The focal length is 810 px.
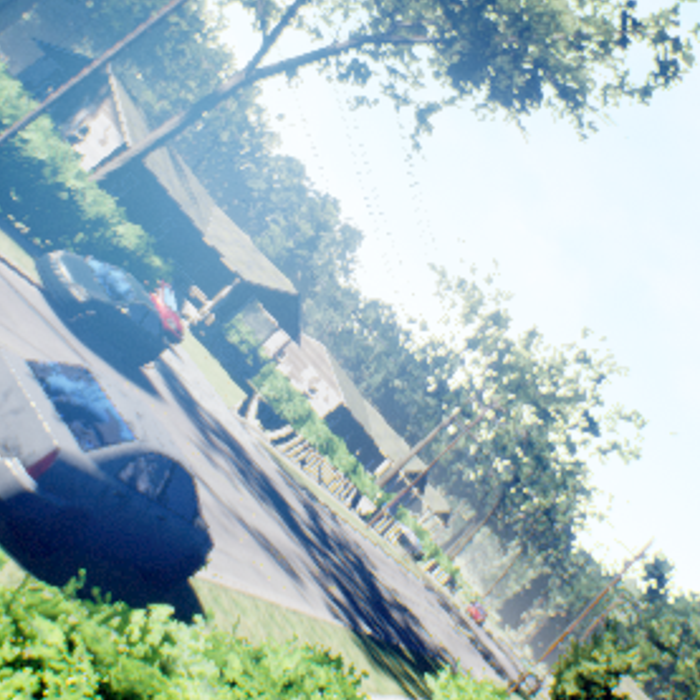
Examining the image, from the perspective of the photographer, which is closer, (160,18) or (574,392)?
(160,18)

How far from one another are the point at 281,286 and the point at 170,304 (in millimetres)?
18792

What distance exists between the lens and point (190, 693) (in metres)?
4.99

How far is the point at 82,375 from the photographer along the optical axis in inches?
383

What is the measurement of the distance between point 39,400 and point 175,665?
172 inches

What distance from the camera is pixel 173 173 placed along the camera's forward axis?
159ft

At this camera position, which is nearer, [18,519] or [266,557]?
[18,519]

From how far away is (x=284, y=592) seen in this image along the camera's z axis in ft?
62.9

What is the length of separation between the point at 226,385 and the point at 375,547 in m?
14.3

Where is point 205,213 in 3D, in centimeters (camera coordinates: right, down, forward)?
(-962, -937, 5331)

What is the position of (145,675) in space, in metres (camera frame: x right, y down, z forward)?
(-1.02, 1.56, 4.38)

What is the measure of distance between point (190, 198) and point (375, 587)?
2690cm

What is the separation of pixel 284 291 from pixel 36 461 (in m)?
44.4

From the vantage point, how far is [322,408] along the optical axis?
75680 millimetres

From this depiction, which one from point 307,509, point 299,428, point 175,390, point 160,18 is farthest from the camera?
point 299,428

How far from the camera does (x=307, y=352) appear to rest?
78018 mm

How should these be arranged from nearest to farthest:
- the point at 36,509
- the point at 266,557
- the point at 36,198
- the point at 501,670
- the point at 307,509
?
the point at 36,509 < the point at 266,557 < the point at 36,198 < the point at 307,509 < the point at 501,670

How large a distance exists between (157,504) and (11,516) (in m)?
2.05

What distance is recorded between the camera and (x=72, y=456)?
8560 mm

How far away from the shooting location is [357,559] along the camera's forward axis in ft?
122

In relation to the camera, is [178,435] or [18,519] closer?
[18,519]

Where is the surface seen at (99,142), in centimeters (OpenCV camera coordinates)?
(-1373, -1151, 4297)

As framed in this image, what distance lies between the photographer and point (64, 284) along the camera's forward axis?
19.0 metres
